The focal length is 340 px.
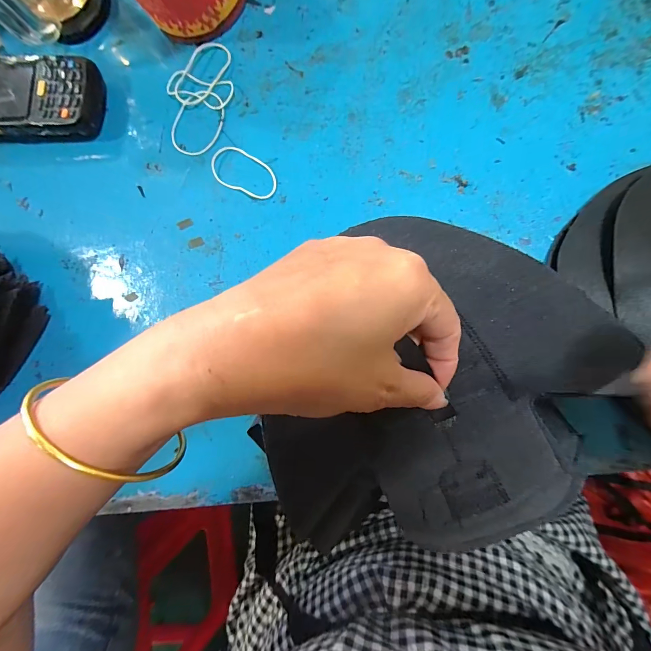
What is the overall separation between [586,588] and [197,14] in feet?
1.99

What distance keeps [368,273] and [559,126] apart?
258 millimetres

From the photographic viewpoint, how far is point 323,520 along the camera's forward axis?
192 millimetres

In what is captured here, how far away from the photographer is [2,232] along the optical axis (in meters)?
0.34

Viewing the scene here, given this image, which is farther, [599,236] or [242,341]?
[599,236]

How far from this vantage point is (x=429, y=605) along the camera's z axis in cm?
24.2

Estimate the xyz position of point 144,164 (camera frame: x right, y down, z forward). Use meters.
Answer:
(-0.171, -0.152, 0.317)

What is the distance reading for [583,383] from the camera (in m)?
0.16

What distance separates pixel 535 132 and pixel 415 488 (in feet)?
0.92

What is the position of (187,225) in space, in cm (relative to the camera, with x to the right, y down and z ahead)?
(-12.5, -9.1, 30.6)

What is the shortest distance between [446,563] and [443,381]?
0.19 metres

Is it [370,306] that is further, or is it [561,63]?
[561,63]

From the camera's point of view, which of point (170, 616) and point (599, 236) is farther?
point (170, 616)

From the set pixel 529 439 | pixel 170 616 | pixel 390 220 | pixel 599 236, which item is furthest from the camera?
pixel 170 616

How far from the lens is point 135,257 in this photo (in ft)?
1.03

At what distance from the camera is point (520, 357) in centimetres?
17.4

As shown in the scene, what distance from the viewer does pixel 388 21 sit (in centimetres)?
29.3

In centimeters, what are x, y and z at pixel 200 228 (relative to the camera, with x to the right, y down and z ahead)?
(-11.2, -8.8, 30.3)

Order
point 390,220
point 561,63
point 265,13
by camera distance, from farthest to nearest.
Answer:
point 265,13 → point 561,63 → point 390,220

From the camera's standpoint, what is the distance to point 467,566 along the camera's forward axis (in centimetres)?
26.2

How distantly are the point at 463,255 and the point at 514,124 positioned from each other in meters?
0.16

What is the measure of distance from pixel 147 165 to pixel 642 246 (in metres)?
0.40

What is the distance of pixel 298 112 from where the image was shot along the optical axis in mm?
299
